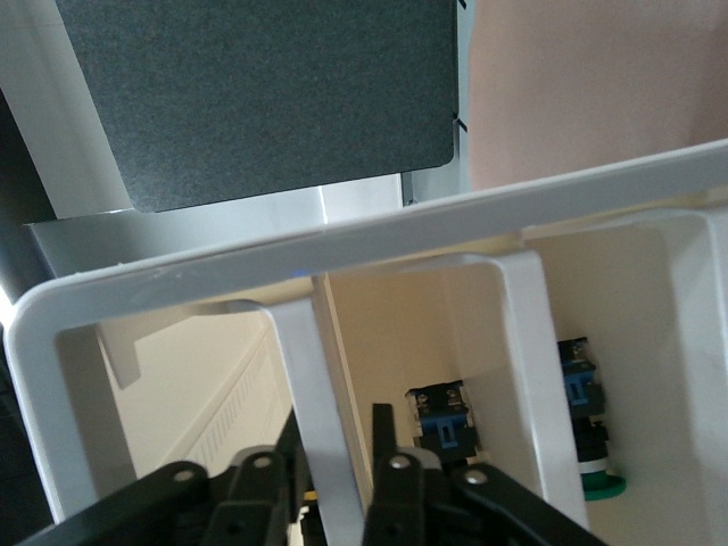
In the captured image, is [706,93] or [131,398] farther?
[706,93]

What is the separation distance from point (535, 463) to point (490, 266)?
0.06 m

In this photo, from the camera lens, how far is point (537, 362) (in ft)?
0.43

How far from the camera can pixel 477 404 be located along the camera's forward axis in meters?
0.21

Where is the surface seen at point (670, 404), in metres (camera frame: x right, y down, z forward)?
(0.121, 0.051, 0.175)

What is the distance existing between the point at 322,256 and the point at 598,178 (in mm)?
78

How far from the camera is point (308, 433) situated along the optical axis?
0.401ft

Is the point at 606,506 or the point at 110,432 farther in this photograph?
the point at 606,506

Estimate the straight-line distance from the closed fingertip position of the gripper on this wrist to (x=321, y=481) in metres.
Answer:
0.04

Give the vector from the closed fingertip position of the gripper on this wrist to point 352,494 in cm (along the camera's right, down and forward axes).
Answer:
(0.6, 0.0, -3.9)

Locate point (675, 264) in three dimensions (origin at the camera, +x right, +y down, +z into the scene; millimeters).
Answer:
(108, -5, 154)

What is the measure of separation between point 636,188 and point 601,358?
126mm

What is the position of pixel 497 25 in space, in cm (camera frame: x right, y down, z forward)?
(13.3, -25.7, 44.6)

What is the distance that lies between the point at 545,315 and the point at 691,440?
0.10 meters

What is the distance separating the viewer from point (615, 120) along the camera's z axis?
0.30 metres

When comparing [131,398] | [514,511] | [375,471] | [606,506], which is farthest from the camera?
[606,506]

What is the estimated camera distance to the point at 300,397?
121 millimetres

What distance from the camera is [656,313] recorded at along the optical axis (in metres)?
0.17

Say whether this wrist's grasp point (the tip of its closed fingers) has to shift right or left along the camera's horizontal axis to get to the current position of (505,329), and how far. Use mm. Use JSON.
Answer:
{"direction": "right", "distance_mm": 54}

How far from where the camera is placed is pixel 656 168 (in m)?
0.12

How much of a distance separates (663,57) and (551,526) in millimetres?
281

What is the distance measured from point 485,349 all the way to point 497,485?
0.07 m

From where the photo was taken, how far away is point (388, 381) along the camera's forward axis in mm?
261

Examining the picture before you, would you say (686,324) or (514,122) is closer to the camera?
(686,324)

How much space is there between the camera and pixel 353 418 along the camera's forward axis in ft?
0.45

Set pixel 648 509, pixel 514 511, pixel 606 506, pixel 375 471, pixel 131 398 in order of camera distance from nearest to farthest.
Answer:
pixel 514 511
pixel 375 471
pixel 131 398
pixel 648 509
pixel 606 506

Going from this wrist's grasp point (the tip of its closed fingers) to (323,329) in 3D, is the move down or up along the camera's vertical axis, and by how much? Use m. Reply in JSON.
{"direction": "up", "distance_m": 0.048}
